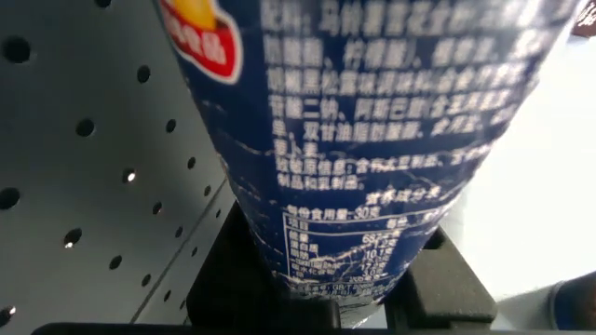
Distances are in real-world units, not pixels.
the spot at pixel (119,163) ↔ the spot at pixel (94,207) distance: 1.7 centimetres
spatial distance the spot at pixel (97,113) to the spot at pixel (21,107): 1.9 centimetres
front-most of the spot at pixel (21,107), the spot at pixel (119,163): the spot at pixel (21,107)
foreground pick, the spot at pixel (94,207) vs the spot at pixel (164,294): the spot at pixel (94,207)
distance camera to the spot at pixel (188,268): 17.1 centimetres
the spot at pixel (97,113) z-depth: 9.0 centimetres
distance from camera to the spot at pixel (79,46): 8.0 centimetres
